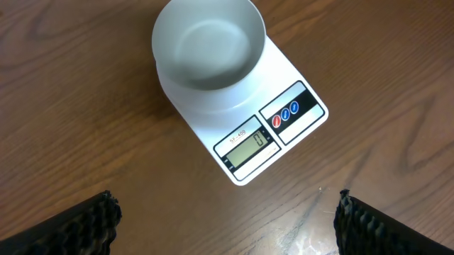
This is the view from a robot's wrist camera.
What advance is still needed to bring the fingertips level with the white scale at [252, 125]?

7.4 in.

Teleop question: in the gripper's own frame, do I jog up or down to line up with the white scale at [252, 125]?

Down.

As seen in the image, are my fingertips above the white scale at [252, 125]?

No.

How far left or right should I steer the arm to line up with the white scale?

Right: 1.2 in.

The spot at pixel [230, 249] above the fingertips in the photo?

No.

